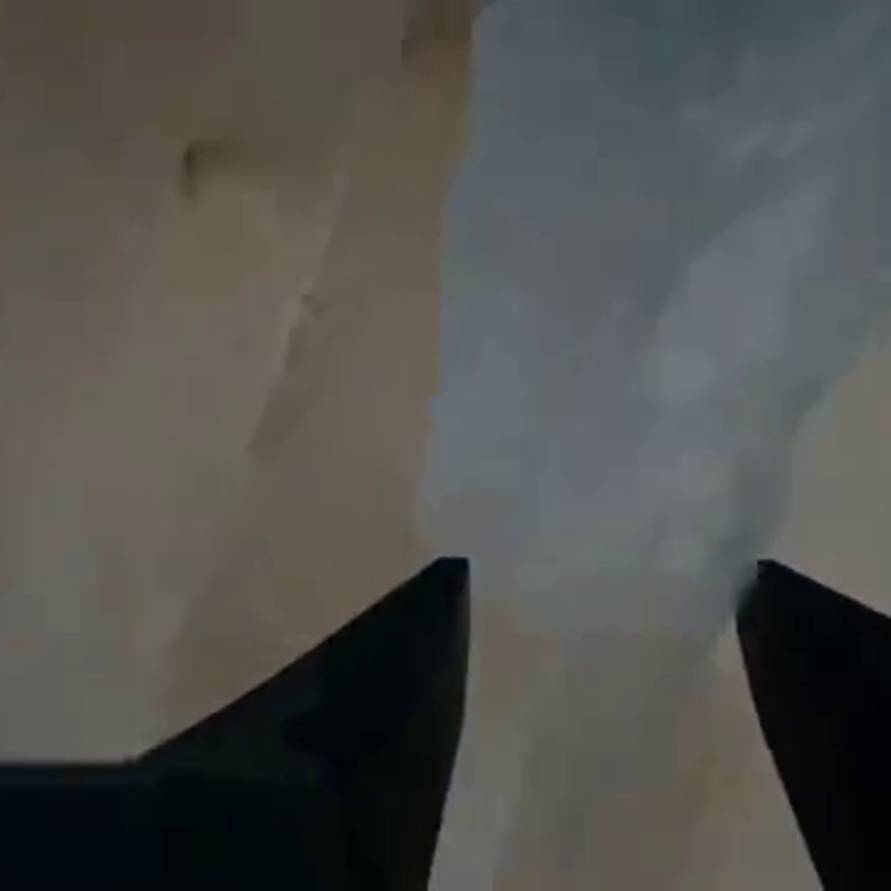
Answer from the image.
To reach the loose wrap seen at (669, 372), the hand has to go right.
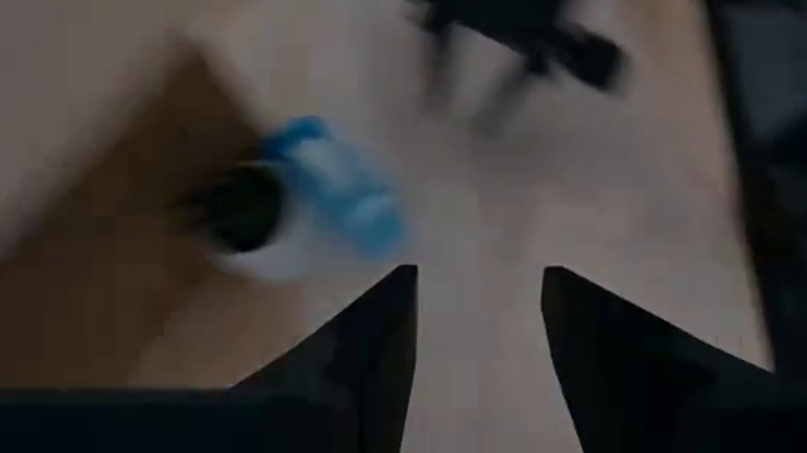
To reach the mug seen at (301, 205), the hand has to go left.
